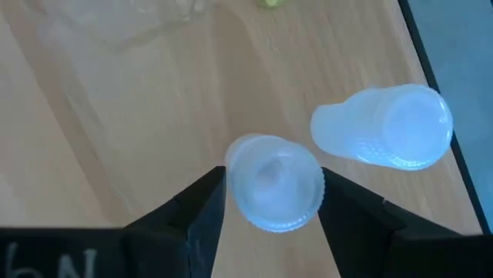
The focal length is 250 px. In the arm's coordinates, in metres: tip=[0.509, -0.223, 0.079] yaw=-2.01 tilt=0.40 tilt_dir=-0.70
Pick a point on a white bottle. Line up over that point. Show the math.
White bottle: pixel (273, 181)
Going straight down, the gripper lands at: (270, 178)
Gap right in the picture ≈ -0.002 m
Gap up in the picture ≈ 0.001 m
Picture right, in the arm's axes = (cos(yaw), sin(yaw)) = (cos(-2.01), sin(-2.01)) = (-0.425, -0.905)
Picture up, in the arm's axes = (-sin(yaw), cos(yaw)) = (0.905, -0.425)
Move = gap right × picture right + gap up × picture up = -0.002 × (-0.425, -0.905) + 0.001 × (0.905, -0.425) = (0.002, 0.001) m
New position = tip + move = (0.509, -0.223) + (0.002, 0.001) = (0.511, -0.222) m
Length of the move = √(0.002² + 0.001²) = 0.002 m
Lined up before moving (within 0.02 m)? 0.002 < 0.02, so yes
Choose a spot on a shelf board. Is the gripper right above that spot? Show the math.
Shelf board: pixel (116, 116)
Going straight down, the gripper lands at: (270, 178)
Gap right in the picture ≈ -0.077 m
Gap up in the picture ≈ 0.029 m
Picture right, in the arm's axes = (cos(yaw), sin(yaw)) = (cos(-2.01), sin(-2.01)) = (-0.425, -0.905)
Picture up, in the arm's axes = (-sin(yaw), cos(yaw)) = (0.905, -0.425)
Move = gap right × picture right + gap up × picture up = -0.077 × (-0.425, -0.905) + 0.029 × (0.905, -0.425) = (0.059, 0.057) m
New position = tip + move = (0.509, -0.223) + (0.059, 0.057) = (0.568, -0.166) m
Length of the move = √(0.059² + 0.057²) = 0.082 m
Lined up (within 0.02 m)? 0.082 ≥ 0.02, so no
